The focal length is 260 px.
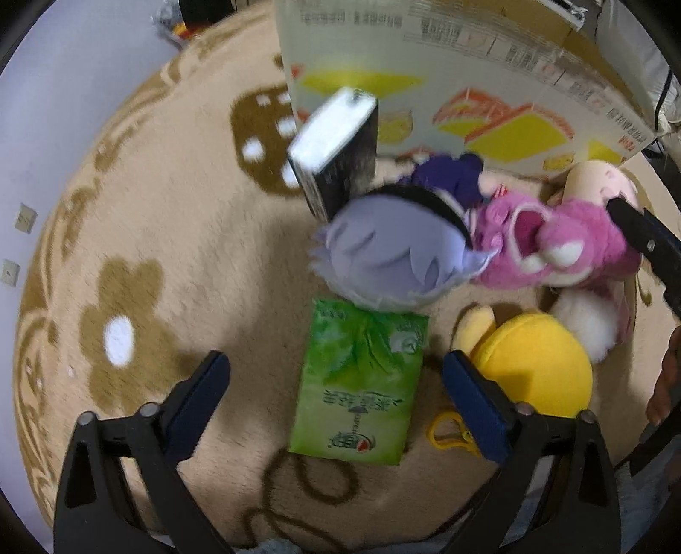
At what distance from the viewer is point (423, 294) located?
0.10 meters

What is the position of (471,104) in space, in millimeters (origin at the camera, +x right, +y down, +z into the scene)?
(66, -86, 98)

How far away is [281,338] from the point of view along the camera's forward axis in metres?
0.14

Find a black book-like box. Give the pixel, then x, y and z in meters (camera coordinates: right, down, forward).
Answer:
[335, 149], at (-0.002, -0.049, 0.093)

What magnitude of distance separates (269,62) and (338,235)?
8.10 inches

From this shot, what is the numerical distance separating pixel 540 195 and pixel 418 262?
0.506 ft

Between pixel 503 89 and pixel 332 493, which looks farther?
pixel 332 493

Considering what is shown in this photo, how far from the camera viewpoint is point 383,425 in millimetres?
101

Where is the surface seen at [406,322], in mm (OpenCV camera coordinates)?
(29, 20, 111)

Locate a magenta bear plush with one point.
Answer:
[549,243]

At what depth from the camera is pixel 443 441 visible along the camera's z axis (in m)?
0.12

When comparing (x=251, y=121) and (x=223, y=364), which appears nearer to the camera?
(x=223, y=364)

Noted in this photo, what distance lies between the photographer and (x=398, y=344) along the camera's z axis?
0.11 metres

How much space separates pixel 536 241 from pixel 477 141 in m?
0.08

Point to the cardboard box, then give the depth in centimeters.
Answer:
[468, 76], 8.1 centimeters

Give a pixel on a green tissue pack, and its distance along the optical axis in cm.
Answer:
(362,384), 10.4 cm

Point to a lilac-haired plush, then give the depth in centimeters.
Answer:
(391,252), 9.7 centimeters

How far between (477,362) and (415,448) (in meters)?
0.06

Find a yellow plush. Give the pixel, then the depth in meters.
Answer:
[536, 366], 0.098 meters

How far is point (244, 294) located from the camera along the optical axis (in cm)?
14.2

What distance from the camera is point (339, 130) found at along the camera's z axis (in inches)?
3.70

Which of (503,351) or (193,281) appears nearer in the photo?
(503,351)

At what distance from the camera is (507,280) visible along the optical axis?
0.10m
